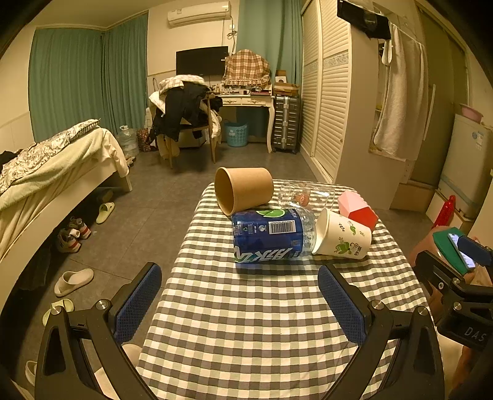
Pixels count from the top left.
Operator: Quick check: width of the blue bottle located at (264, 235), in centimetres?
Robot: 6.8
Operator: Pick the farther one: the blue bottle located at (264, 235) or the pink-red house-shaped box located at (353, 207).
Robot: pink-red house-shaped box
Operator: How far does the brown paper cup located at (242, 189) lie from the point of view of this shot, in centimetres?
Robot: 31.2
